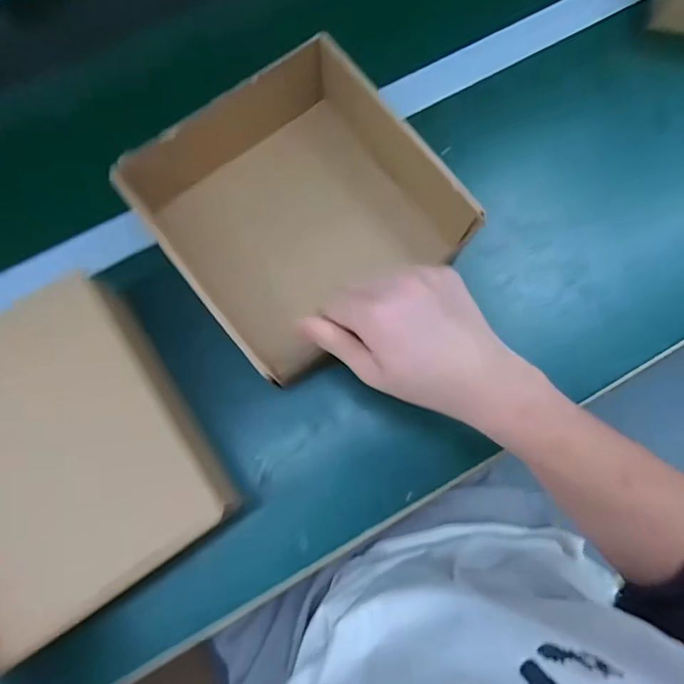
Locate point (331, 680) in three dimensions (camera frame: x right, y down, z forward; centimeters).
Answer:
(-0.8, 26.4, 37.6)

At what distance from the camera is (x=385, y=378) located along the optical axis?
0.312 meters

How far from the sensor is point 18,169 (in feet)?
2.088

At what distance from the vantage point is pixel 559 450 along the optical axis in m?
0.300

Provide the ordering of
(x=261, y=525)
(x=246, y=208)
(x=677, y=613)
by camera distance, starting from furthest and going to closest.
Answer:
(x=246, y=208) > (x=261, y=525) > (x=677, y=613)

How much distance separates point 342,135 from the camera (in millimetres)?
421

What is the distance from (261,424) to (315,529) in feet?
0.307

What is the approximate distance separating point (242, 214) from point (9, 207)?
0.416m

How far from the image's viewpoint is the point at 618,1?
0.480 metres

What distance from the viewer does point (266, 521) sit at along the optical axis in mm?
376

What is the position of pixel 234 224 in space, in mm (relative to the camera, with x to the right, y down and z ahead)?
(-94, -102, 419)

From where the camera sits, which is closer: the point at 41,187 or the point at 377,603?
the point at 377,603

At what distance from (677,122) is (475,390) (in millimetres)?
370

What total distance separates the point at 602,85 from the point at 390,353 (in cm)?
38.9

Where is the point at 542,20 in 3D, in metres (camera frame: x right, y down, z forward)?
(0.203, -0.325, 0.487)

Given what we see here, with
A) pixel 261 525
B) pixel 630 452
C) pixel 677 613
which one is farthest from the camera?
pixel 261 525

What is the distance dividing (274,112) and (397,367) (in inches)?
9.33

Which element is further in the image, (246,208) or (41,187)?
(41,187)

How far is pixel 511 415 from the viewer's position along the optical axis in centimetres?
30.1

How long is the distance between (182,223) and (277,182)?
9.2 centimetres

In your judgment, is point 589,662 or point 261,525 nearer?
point 589,662

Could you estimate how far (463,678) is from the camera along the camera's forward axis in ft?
0.885

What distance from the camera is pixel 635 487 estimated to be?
1.012ft
